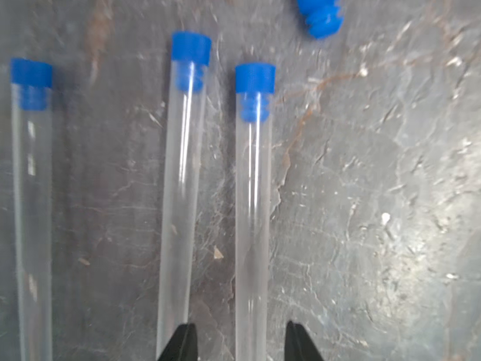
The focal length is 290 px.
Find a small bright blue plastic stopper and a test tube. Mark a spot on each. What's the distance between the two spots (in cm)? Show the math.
Small bright blue plastic stopper: pixel (255, 74), depth ~ 11.4 cm
Test tube: pixel (31, 74), depth ~ 13.1 cm
Offset in the image plane ~ 10.0 cm
Depth offset = 13.1 - 11.4 = 1.7 cm
Distance = sqrt(offset in the image plane**2 + depth offset**2) = sqrt(10.0**2 + 1.7**2) = 10.1 cm
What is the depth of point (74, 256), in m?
0.15
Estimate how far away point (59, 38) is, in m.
0.14
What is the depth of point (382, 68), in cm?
11.6
